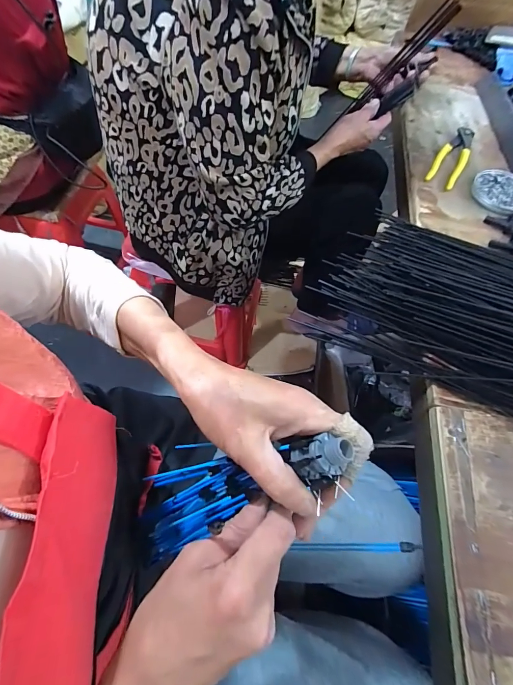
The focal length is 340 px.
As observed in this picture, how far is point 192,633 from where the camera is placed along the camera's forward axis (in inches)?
7.47

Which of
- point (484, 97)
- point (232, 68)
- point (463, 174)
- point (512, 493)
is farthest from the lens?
point (484, 97)

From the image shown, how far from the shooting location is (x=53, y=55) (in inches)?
24.11

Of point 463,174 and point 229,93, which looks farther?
point 463,174

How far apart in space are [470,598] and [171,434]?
329 mm

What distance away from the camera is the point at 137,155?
0.559 m

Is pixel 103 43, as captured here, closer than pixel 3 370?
No

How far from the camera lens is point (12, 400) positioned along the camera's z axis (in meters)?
0.178

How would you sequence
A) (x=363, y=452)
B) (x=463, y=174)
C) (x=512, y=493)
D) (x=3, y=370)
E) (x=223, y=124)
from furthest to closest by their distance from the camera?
1. (x=463, y=174)
2. (x=223, y=124)
3. (x=512, y=493)
4. (x=363, y=452)
5. (x=3, y=370)

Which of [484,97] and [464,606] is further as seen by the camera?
[484,97]

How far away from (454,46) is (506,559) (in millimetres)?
964

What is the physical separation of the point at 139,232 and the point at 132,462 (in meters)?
0.476

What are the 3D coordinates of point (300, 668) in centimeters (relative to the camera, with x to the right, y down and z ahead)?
(3.8, 30.9, 33.7)

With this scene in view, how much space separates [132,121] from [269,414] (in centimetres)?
53.1

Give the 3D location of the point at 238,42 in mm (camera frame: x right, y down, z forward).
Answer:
(-24, -345, 386)

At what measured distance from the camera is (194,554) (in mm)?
219

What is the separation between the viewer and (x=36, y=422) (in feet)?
0.613

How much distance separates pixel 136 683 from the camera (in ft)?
0.633

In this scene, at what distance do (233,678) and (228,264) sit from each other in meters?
0.591

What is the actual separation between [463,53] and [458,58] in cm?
2.0

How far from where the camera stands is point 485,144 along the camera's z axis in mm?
618

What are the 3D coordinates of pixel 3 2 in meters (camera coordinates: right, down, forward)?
(-0.411, -0.547, 0.505)

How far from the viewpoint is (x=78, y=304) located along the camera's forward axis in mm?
330
